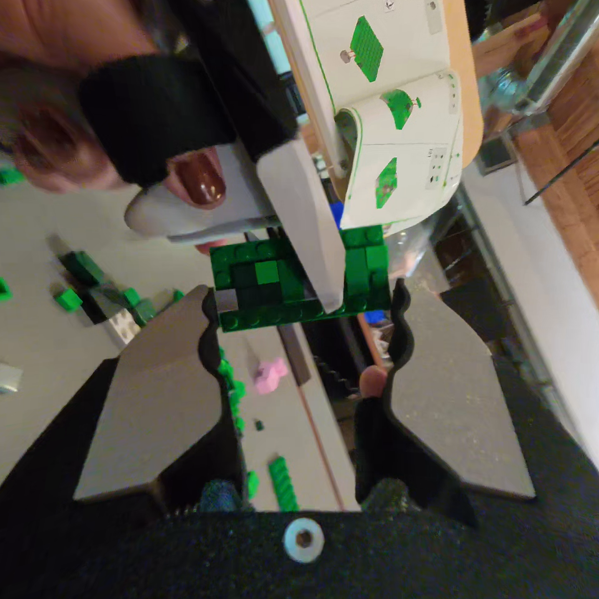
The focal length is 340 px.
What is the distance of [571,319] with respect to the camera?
3.387 meters

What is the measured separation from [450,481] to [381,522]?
0.018 meters

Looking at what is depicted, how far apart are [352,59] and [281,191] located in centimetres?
39.7

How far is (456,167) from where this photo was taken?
481 millimetres

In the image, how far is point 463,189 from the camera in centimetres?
378.0

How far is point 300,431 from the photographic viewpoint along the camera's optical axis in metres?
0.400

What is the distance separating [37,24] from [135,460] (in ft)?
0.341

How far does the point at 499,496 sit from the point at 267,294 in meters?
0.085

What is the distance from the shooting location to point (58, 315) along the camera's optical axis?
148mm

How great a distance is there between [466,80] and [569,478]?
0.535 m

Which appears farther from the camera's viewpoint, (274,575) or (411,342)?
(411,342)

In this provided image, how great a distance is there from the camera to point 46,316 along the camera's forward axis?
0.468 ft

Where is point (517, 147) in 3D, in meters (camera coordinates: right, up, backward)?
(2.389, 1.658, -3.640)

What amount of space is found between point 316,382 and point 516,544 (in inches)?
21.67

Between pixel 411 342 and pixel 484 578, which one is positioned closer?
pixel 484 578

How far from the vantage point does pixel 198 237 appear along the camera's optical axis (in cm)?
12.0

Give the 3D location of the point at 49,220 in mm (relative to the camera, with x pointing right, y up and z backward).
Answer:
(-118, 37, -164)

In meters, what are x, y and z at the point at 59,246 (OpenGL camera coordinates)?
(-0.113, 0.025, -0.164)

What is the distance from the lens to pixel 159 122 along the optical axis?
3.55 inches

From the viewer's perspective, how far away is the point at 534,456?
0.063m
